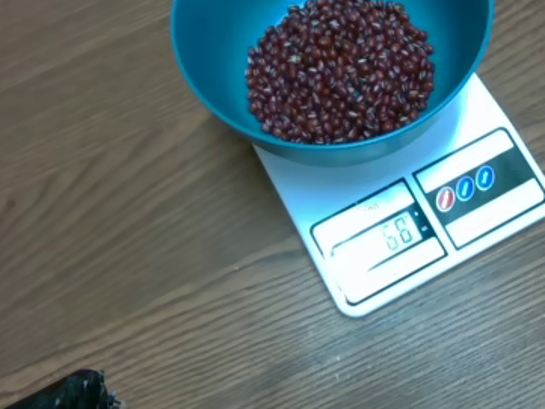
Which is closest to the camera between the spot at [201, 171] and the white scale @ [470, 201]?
The white scale @ [470, 201] sits closer.

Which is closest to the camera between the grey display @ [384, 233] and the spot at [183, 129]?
The grey display @ [384, 233] sits closer.

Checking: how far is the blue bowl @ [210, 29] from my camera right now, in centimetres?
29.7 cm from the camera.

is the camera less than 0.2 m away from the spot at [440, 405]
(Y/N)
N.

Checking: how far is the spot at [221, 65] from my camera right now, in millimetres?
Roughly 304 mm.

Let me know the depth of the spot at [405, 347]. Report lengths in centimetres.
I'd estimate 28.6 cm.

